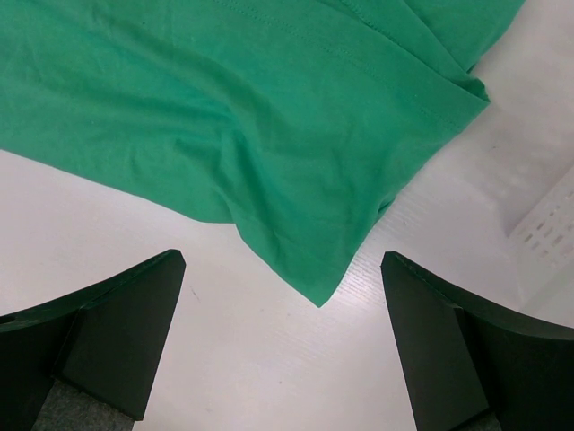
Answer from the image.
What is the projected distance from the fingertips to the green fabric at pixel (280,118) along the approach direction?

around 105mm

